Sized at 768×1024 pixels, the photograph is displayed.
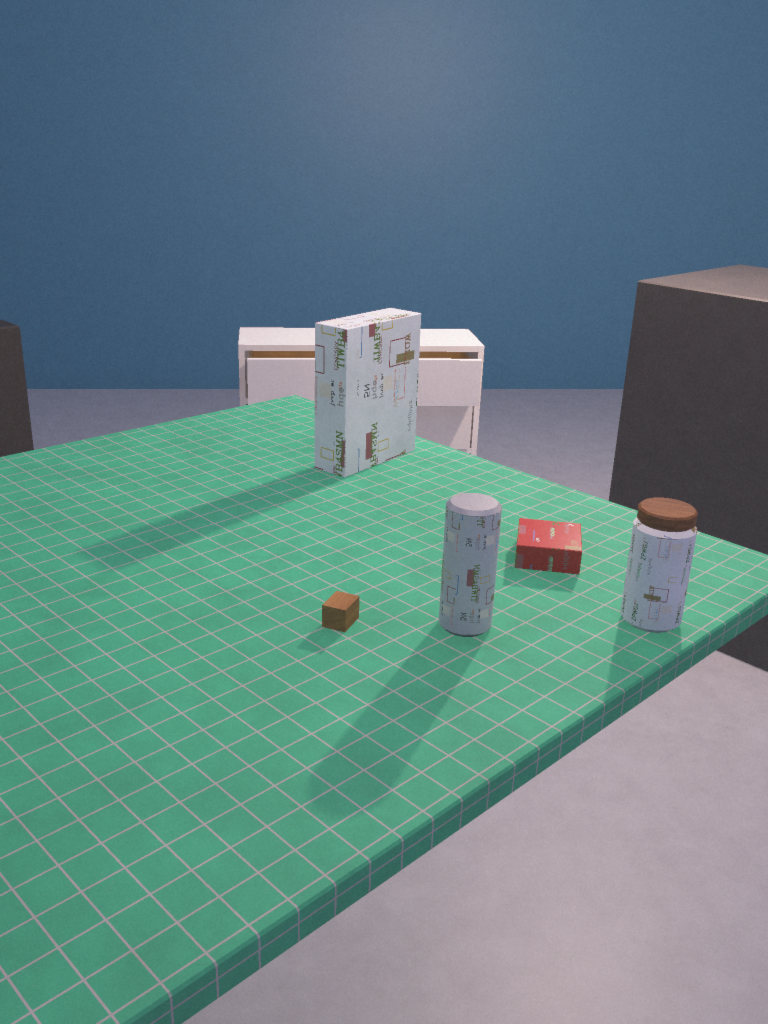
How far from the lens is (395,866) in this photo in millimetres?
665

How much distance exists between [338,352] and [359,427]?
114 mm

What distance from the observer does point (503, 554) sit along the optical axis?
3.622ft

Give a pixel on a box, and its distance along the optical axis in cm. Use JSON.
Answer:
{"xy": [549, 546], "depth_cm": 105.8}

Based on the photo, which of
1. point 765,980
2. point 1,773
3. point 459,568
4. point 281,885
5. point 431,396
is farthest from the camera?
point 431,396

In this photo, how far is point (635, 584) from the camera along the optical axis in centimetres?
93.2

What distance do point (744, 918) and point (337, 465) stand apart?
1025 mm

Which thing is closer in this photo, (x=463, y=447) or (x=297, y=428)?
(x=297, y=428)

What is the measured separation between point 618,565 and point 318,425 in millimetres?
470

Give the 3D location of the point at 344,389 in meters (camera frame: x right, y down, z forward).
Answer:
(-0.053, -0.165, 1.275)

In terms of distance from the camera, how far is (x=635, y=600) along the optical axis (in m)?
0.936

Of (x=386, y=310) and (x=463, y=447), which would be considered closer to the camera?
(x=386, y=310)

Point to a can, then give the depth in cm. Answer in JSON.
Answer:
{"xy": [469, 564], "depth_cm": 88.9}

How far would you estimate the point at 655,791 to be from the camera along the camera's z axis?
6.111 ft

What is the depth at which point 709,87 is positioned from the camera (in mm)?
4233

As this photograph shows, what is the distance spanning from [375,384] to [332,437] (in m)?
0.096

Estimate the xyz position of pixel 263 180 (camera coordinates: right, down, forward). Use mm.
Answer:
(-530, -1459, 4156)

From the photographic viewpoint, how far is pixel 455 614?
913 mm

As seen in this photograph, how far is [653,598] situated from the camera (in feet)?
3.032
